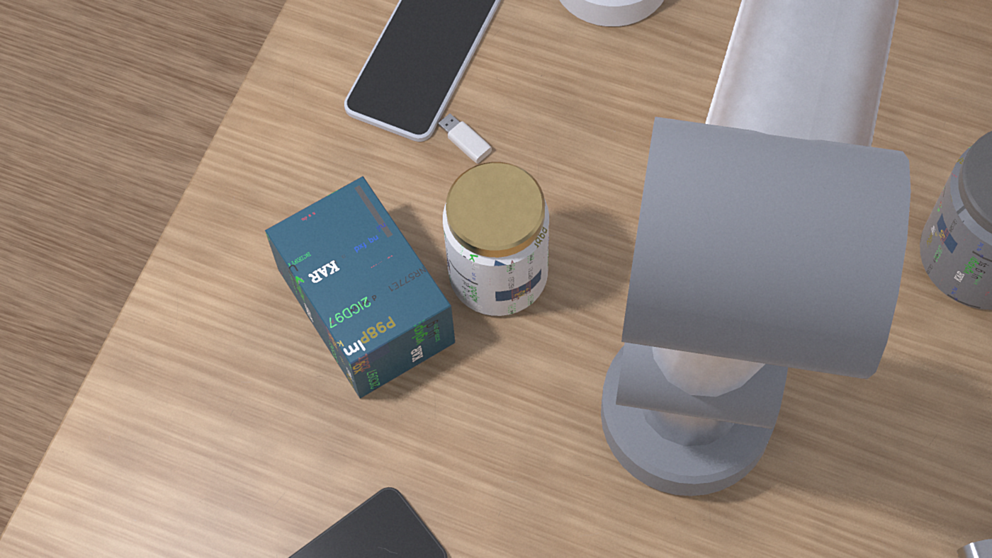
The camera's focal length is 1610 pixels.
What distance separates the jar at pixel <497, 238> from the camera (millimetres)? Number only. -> 1039
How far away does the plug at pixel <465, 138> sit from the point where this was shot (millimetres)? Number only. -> 1185
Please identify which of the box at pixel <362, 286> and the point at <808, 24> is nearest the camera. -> point at <808, 24>
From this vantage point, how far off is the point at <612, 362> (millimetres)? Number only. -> 1085
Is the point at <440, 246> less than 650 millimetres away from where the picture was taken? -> no
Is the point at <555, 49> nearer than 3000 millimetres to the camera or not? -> yes
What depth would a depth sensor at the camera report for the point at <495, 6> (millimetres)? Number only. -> 1235
